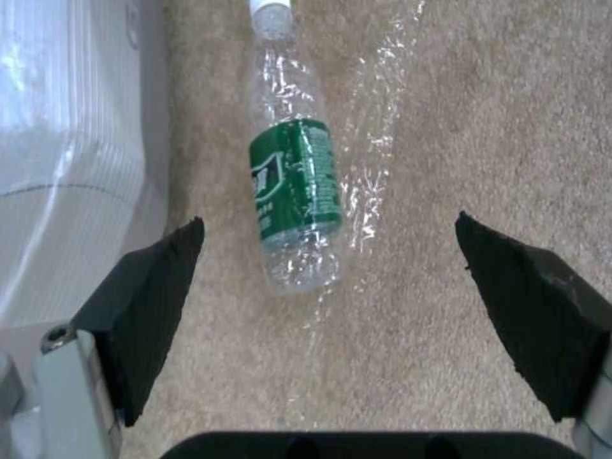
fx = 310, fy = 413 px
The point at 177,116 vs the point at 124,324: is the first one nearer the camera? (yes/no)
No
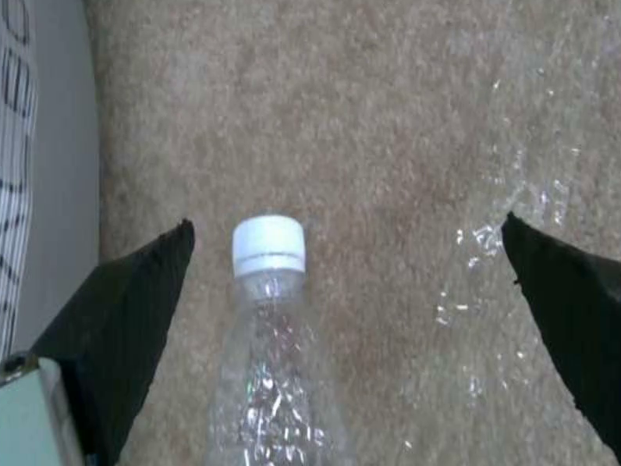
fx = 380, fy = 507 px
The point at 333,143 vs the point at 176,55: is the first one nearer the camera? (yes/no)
Yes
